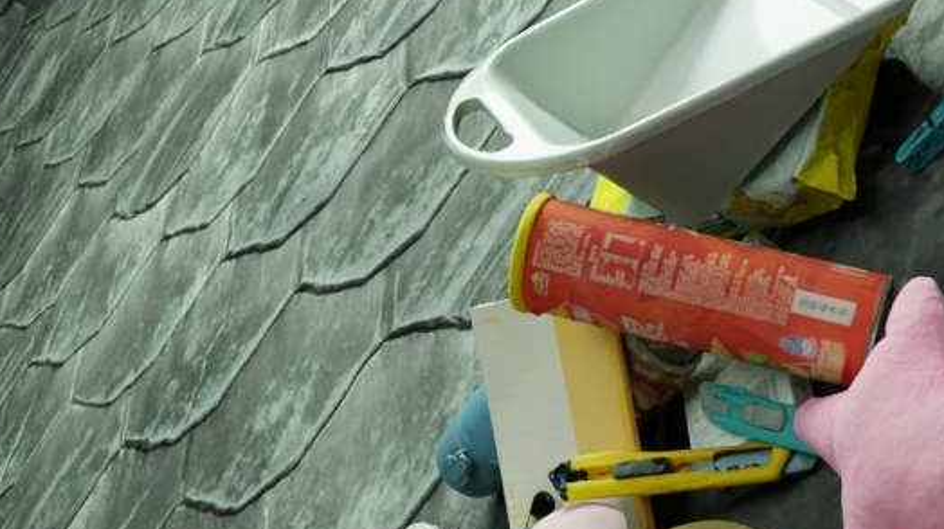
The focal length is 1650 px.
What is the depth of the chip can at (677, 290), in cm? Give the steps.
Edge pixels: (513, 246), (880, 331)
Actual size across the view ≈ 21.8 cm
Size in the image = √((880 − 513)² + (331 − 246)²) = 377 px
Distance = focal length × actual size / size in the image = 1650 × 21.8 / 377 = 95.4 cm
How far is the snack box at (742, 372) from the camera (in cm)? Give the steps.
Edge pixels: (763, 238), (787, 474)
Actual size across the view ≈ 15.1 cm
Size in the image = √((787 − 763)² + (474 − 238)²) = 237 px
Distance = focal length × actual size / size in the image = 1650 × 15.1 / 237 = 105.1 cm
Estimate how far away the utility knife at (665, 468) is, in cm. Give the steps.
Edge pixels: (550, 480), (814, 459)
Actual size across the view ≈ 15.8 cm
Size in the image = √((814 − 550)² + (480 − 459)²) = 265 px
Distance = focal length × actual size / size in the image = 1650 × 15.8 / 265 = 98.4 cm
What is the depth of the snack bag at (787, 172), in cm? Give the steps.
Edge pixels: (592, 193), (905, 23)
Actual size across the view ≈ 23.9 cm
Size in the image = √((905 − 592)² + (193 − 23)²) = 356 px
Distance = focal length × actual size / size in the image = 1650 × 23.9 / 356 = 110.8 cm
